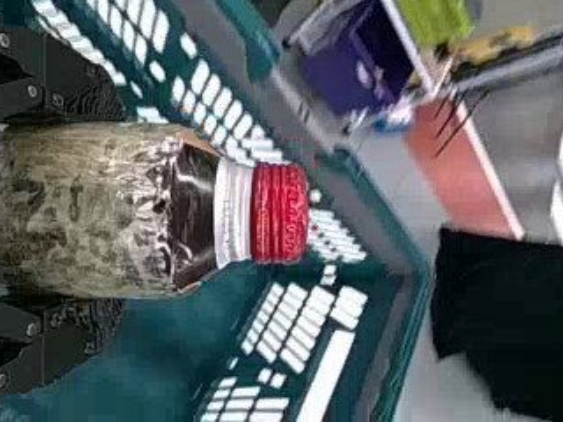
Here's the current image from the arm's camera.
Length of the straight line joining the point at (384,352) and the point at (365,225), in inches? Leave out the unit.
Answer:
4.6
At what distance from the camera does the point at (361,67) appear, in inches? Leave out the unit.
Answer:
63.9
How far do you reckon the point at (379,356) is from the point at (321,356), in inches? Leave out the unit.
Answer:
2.8
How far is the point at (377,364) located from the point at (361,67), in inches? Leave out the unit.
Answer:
59.1
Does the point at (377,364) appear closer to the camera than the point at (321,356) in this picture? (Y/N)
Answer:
Y
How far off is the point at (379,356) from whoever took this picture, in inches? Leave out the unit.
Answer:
13.8
